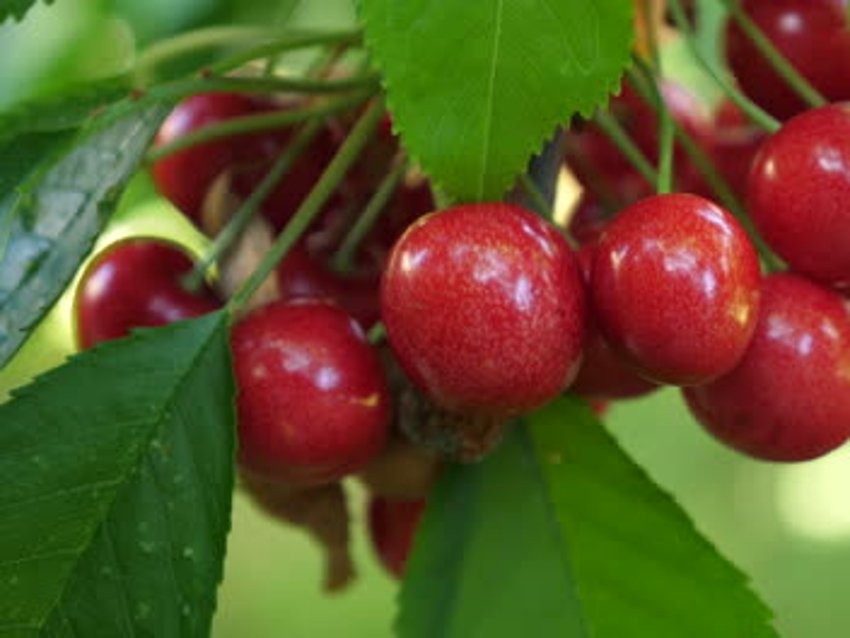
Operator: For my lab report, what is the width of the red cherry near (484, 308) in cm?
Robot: 2.5
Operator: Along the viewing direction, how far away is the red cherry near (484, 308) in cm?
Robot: 22.1
